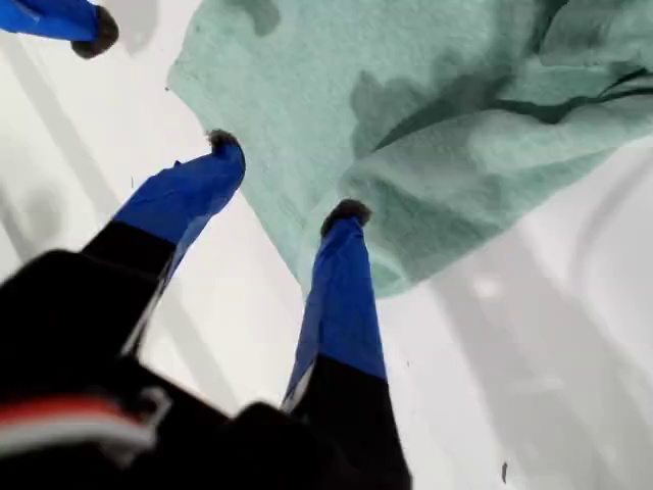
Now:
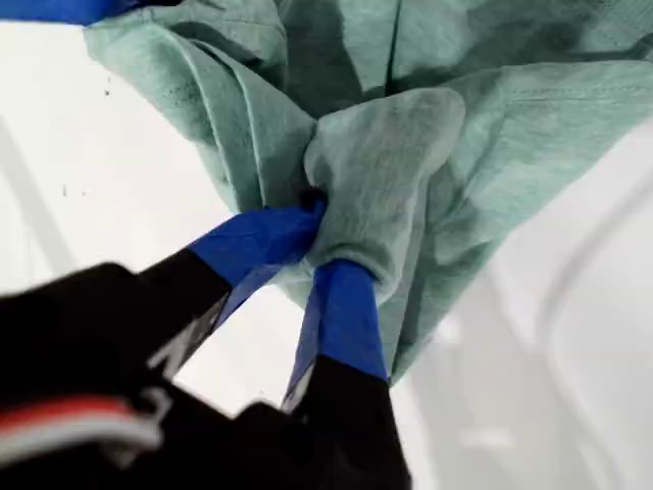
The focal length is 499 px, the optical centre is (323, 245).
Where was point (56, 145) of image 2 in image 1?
[123, 134]
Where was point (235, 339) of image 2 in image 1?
[295, 300]
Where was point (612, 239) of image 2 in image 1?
out of view
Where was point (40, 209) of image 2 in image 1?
[109, 197]
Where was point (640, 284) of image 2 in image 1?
out of view
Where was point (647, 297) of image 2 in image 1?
out of view
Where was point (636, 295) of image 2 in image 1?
out of view
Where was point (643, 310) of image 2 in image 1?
out of view
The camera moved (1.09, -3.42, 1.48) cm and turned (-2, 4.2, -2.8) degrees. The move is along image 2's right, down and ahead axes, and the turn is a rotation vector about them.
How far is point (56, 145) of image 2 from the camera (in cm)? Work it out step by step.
Match in image 1: (123, 134)
Lens distortion: small
Corrected for the turn = (123, 134) rotated by (2, -4.2, 2.8) degrees = (84, 101)
Disparity in y = 101 - 145 = -44 px
Pixels from centre = 101 - 245 = -144 px
Depth = (focal length * move down - pixels from centre * move ahead) / disparity = (499 * (-3.42) - (-144) * 1.48) / (-44) = (-1706.58 - (-213.12)) / (-44) = -1493.46 / (-44) = 33.9 cm
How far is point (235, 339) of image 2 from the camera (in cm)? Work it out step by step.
Match in image 1: (295, 300)
Lens distortion: small
Corrected for the turn = (295, 300) rotated by (2, -4.2, 2.8) degrees = (256, 280)
Disparity in y = 280 - 339 = -59 px
Pixels from centre = 280 - 245 = 35 px
Depth = (focal length * move down - pixels from centre * move ahead) / disparity = (499 * (-3.42) - 35 * 1.48) / (-59) = (-1706.58 - 51.8) / (-59) = -1758.38 / (-59) = 29.8 cm
